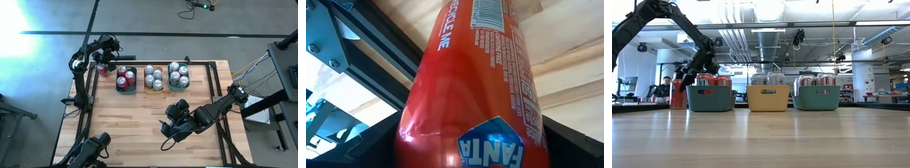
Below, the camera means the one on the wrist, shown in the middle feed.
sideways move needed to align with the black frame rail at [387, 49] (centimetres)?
6.1 cm to the left
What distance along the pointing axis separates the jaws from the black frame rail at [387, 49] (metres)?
About 0.068 m
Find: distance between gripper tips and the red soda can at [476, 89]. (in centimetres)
About 4.3 cm
